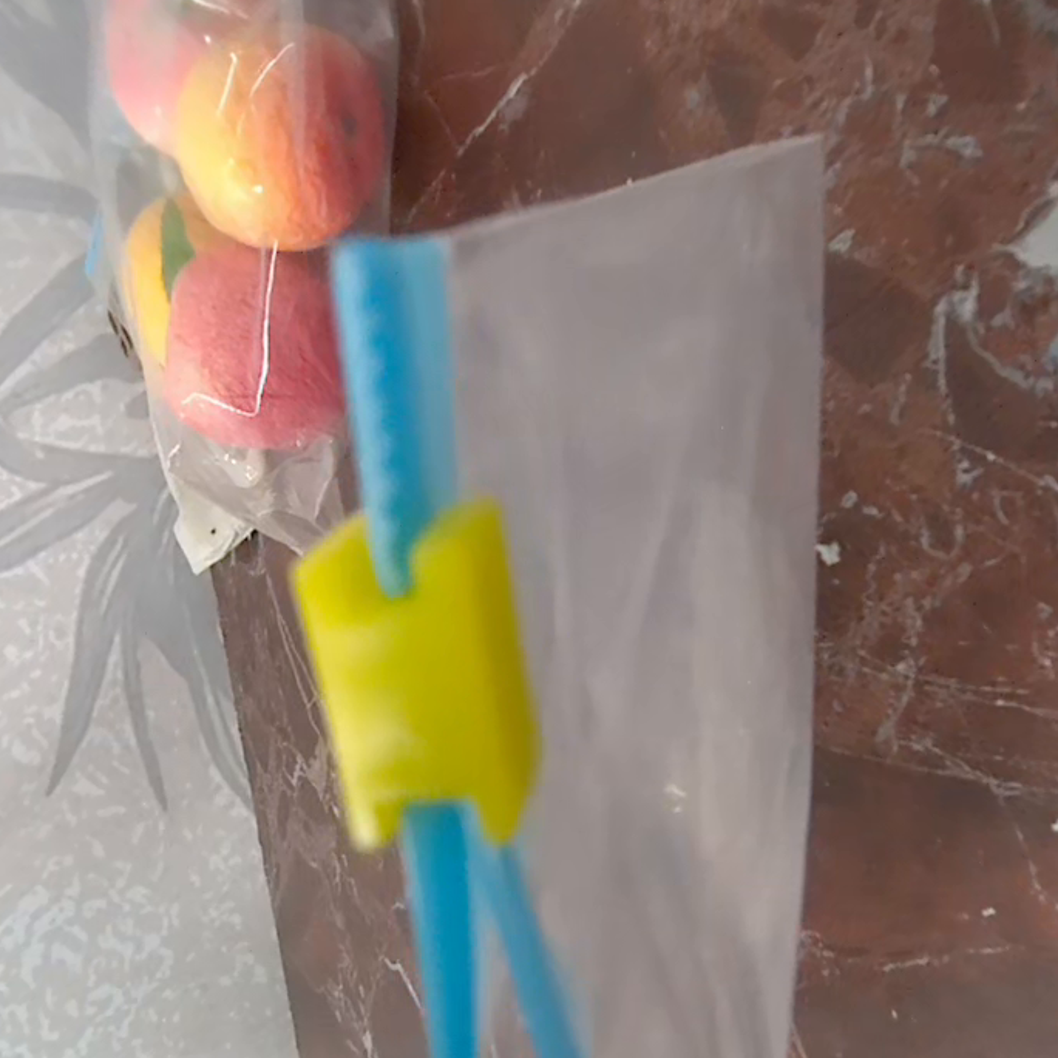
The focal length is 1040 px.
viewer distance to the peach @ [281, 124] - 31.7 centimeters.
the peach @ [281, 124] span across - 7.0 centimeters.
